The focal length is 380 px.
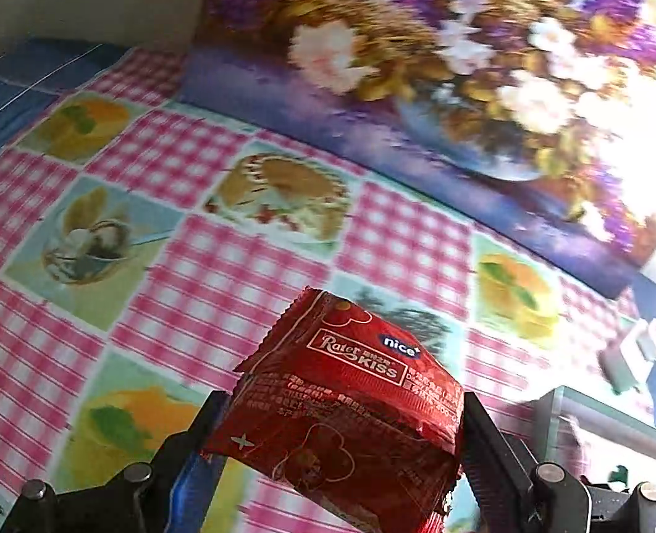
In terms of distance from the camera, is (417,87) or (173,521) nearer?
(173,521)

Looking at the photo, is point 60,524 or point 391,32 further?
point 391,32

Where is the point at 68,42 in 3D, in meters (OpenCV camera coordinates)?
(-0.423, -0.379, 0.432)

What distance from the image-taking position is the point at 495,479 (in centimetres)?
7.0

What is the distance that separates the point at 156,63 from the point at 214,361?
41.9cm

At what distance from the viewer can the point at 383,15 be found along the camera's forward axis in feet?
0.955

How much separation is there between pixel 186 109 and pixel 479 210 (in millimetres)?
333

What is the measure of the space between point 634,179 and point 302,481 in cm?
43.2

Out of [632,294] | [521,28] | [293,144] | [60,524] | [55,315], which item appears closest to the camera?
[60,524]

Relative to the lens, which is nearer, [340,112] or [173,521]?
[173,521]

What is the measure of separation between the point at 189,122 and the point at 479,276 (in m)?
0.326

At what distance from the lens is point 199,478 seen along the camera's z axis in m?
0.076

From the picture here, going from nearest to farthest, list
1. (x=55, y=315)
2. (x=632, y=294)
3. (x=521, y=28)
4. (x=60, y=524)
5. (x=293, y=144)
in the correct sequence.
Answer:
(x=60, y=524)
(x=55, y=315)
(x=521, y=28)
(x=293, y=144)
(x=632, y=294)

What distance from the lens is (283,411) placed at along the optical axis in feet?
0.270

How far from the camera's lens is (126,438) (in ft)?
0.593

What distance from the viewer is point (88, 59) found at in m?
0.403

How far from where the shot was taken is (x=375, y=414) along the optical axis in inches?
3.19

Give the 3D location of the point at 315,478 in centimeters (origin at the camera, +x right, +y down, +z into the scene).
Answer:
(-0.3, 4.8, 7.6)

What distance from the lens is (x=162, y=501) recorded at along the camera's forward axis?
0.062 meters

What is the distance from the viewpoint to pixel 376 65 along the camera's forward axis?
320 mm

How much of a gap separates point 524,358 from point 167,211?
1.064 ft

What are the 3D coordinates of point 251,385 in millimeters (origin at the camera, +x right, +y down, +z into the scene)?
(-19, 29, 89)
